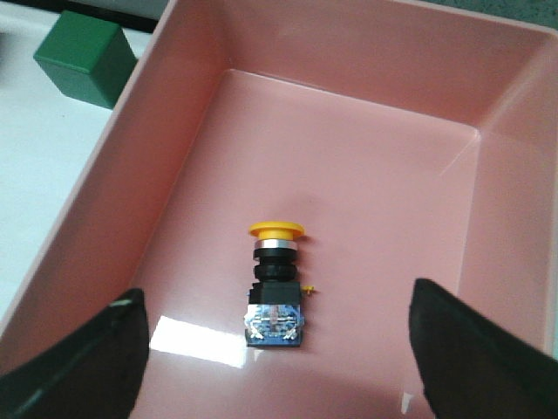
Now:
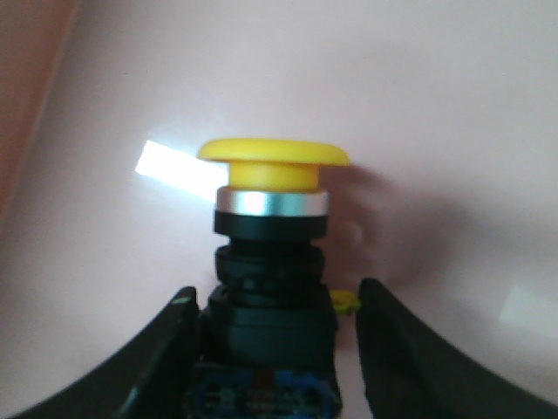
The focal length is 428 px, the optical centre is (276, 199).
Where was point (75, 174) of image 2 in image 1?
[164, 250]
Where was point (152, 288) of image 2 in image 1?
[202, 302]
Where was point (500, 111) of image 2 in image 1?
[359, 206]
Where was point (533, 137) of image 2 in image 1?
[376, 216]
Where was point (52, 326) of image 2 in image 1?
[151, 326]
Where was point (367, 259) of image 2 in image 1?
[307, 279]
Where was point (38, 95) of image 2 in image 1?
[152, 214]
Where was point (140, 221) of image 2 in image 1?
[196, 269]
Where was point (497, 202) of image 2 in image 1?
[364, 247]
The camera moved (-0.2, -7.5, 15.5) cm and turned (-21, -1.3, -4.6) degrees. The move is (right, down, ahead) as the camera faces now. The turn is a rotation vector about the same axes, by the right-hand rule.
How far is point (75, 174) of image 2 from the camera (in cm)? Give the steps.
Match in image 1: (164, 250)
Lens distortion: small
Without the rotation = (164, 250) rotated by (21, 1.3, 4.6) degrees = (174, 82)
Disparity in x = 174 − 75 = 99 px
Pixels from centre = 174 − 276 = -102 px
Depth = (focal length × move right − pixels from centre × move ahead) ÷ disparity = (428 × (-0.2) − (-102) × 15.5) ÷ 99 = (-85.6 − (-1581)) ÷ 99 = 1495.4 ÷ 99 = 15.1 cm
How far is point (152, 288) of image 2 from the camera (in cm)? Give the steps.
Match in image 1: (202, 302)
Lens distortion: small
Without the rotation = (202, 302) rotated by (21, 1.3, 4.6) degrees = (212, 137)
Disparity in y = 137 − 288 = -151 px
Pixels from centre = 137 − 199 = -62 px
Depth = (focal length × move down − pixels from centre × move ahead) ÷ disparity = (428 × (-7.5) − (-62) × 15.5) ÷ (-151) = (-3210 − (-961)) ÷ (-151) = -2249 ÷ (-151) = 14.9 cm
